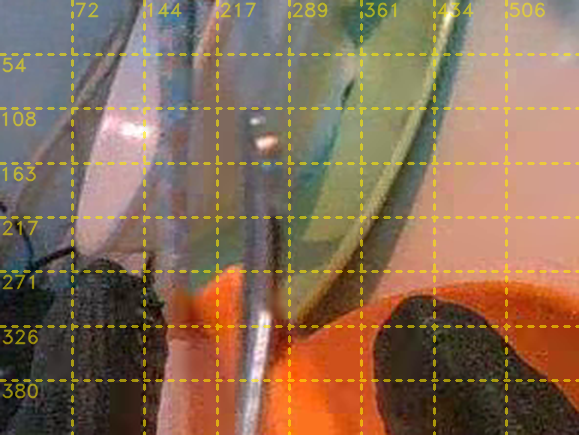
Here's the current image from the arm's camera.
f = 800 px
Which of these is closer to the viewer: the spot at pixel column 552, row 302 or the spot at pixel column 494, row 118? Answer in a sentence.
Comparing the spot at pixel column 552, row 302 and the spot at pixel column 494, row 118, the smaller distance from the camera belongs to the spot at pixel column 552, row 302.
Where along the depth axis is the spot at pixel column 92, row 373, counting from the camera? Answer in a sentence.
The camera sees the spot at pixel column 92, row 373 at a depth of 0.076 m.
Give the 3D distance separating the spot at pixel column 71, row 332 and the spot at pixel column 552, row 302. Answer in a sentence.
Measured point to point, the spot at pixel column 71, row 332 and the spot at pixel column 552, row 302 are 0.087 m apart.
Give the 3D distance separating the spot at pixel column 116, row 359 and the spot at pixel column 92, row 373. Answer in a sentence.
A string stretched from the spot at pixel column 116, row 359 to the spot at pixel column 92, row 373 would measure 0.006 m.
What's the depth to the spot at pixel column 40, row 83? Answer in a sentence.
The camera's distance to the spot at pixel column 40, row 83 comes out to 0.498 m.
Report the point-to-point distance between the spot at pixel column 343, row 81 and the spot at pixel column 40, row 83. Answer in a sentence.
A string stretched from the spot at pixel column 343, row 81 to the spot at pixel column 40, row 83 would measure 0.287 m.
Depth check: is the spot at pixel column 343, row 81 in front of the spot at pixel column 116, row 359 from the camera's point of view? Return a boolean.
false
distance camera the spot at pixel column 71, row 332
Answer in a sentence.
The range from the camera to the spot at pixel column 71, row 332 is 0.084 m.
